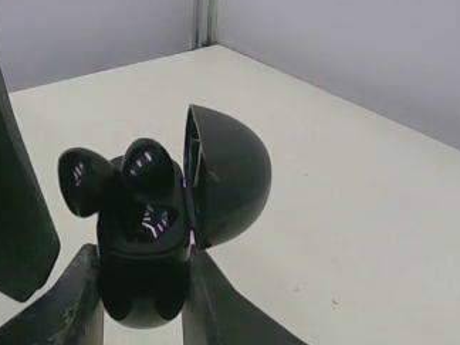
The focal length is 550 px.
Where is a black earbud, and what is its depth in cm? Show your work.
Position in the image: (87, 176)
Edges: (67, 201), (97, 155)
Apparent size = √((97 − 67)² + (201 − 155)²) = 55 px
True size ≈ 1.3 cm
Distance = focal length × true size / apparent size = 550 × 1.3 / 55 = 13.0 cm
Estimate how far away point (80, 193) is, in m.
0.123
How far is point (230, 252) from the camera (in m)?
0.446
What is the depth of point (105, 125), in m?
0.628
